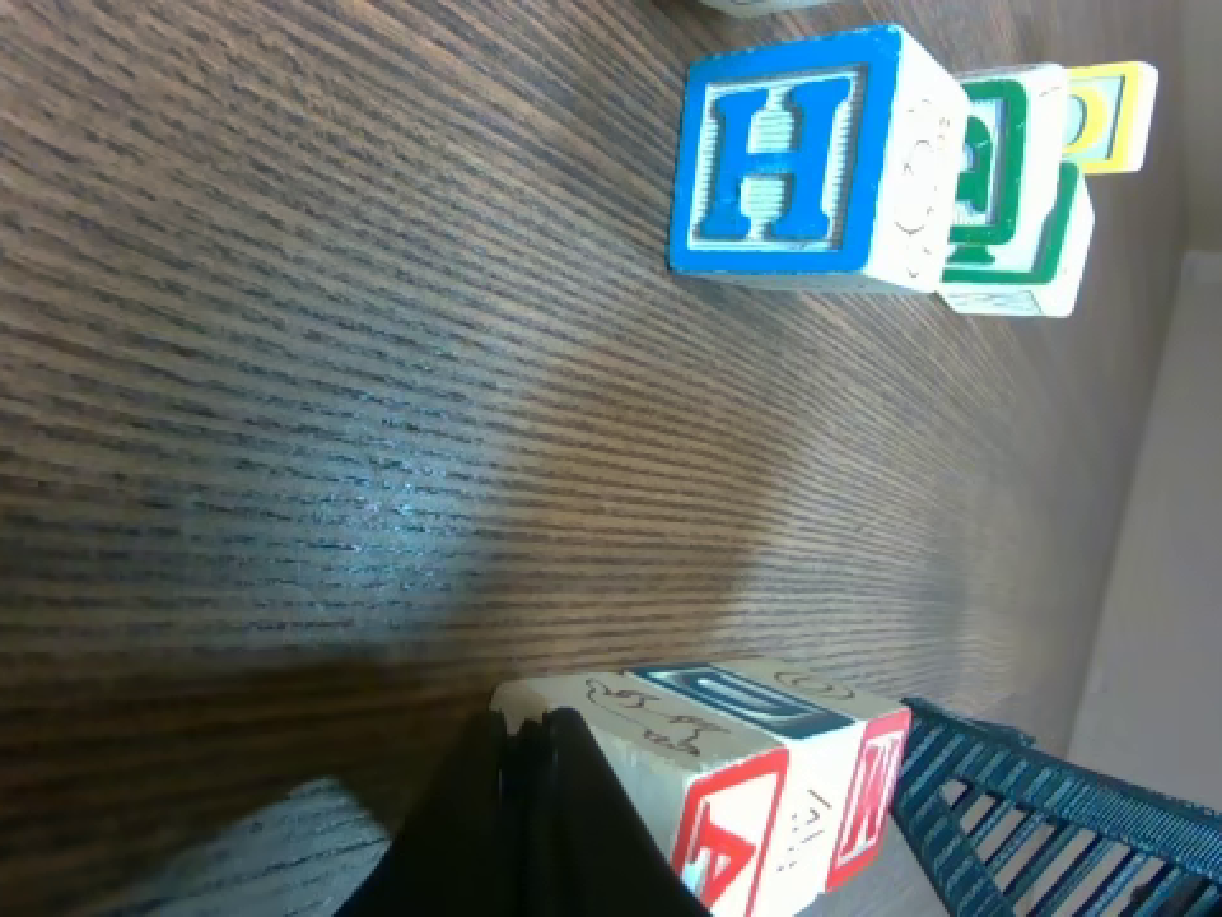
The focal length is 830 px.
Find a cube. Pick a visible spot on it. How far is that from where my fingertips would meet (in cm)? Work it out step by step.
Where the fingertips would meet: pixel (518, 754), depth ≈ 9.5 cm
Cube: pixel (823, 118), depth ≈ 10.4 cm
Ahead = object depth - fingertip depth = 10.4 - 9.5 = 0.9 cm
Right of the fingertips ≈ 3.9 cm
Down from the fingertips ≈ -7.7 cm
Straight-line distance = sqrt(ahead^2 + right^2 + down^2) = sqrt(0.9^2 + 3.9^2 + (-7.7)^2) = 8.7 cm
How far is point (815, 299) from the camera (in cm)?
16.3
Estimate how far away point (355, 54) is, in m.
0.08
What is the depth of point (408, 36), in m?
0.08
